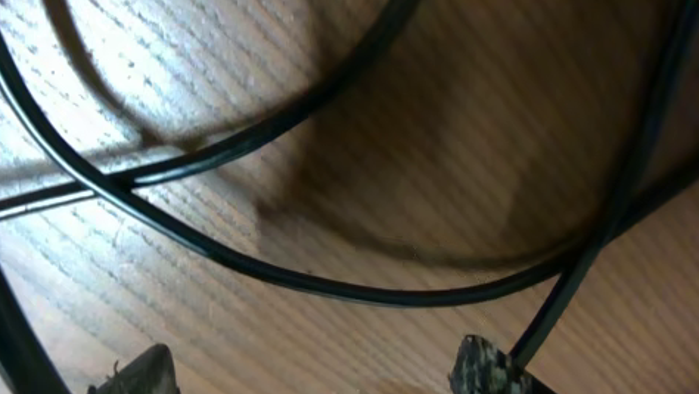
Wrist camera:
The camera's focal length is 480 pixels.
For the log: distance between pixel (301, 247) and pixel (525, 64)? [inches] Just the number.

2.6

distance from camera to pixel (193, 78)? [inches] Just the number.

3.9

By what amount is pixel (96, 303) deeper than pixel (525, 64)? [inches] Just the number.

0.9

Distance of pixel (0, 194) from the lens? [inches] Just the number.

4.2

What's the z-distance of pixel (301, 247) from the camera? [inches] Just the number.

4.8

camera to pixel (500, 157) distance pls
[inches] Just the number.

4.4

